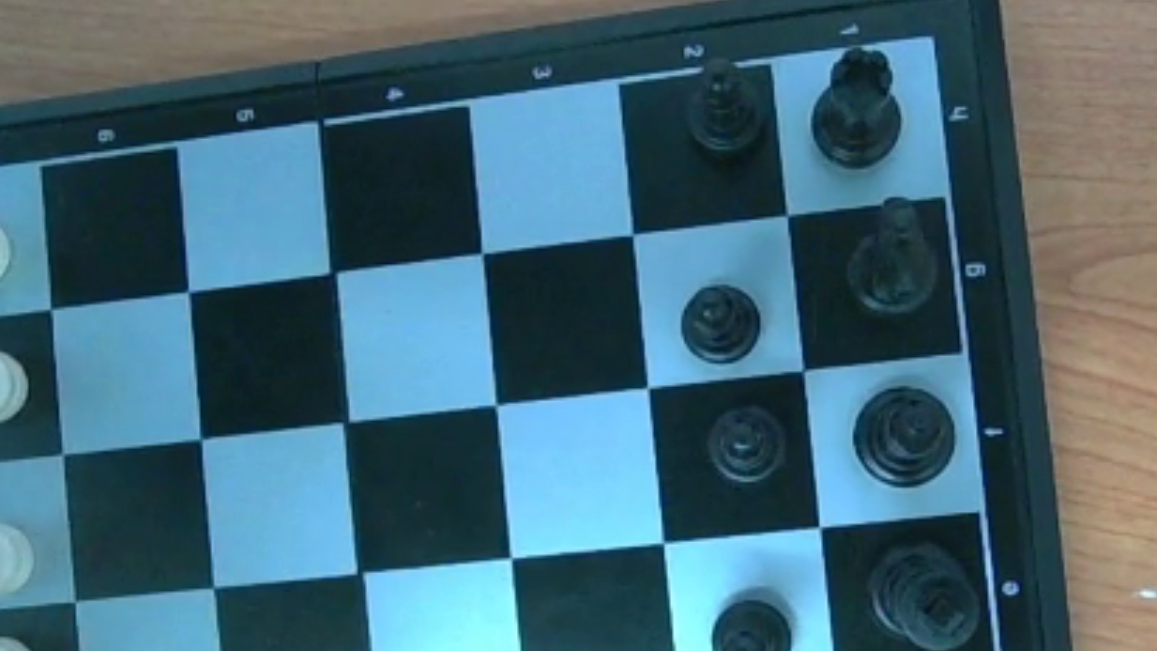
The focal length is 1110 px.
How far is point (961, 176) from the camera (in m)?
0.219
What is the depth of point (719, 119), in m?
0.215
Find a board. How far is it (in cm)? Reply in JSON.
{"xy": [389, 539], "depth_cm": 22.9}
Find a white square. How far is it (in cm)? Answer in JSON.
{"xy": [578, 455], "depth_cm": 22.5}
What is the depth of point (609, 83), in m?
0.226
